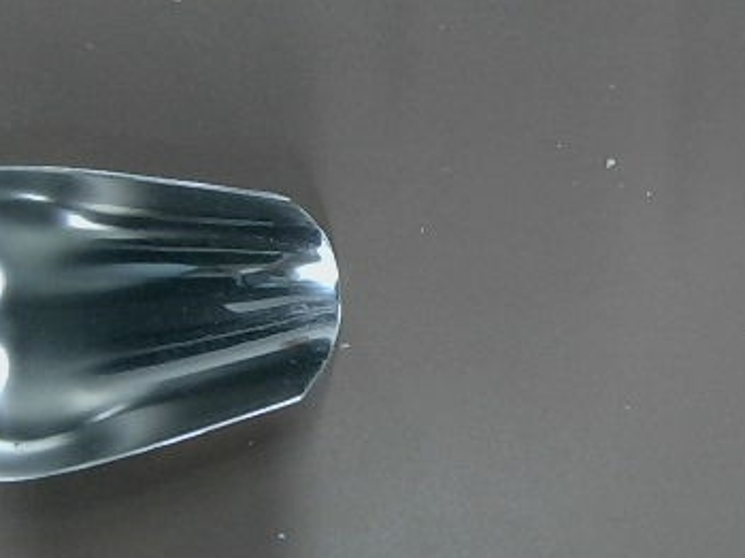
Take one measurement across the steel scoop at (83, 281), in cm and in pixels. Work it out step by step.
Real size ~ 9.5 cm
Opposite edges: (83, 169), (83, 469)
Size in pixels = 469 - 169 = 300 px
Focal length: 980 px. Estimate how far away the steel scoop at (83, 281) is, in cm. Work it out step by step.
Distance = focal length * real size / size in pixels = 980 * 9.5 / 300 = 31.0 cm
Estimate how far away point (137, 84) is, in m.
0.340
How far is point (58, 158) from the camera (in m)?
0.340
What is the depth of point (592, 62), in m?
0.349
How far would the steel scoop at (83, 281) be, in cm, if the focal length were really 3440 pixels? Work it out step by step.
Distance = focal length * real size / size in pixels = 3440 * 9.5 / 300 = 108.9 cm
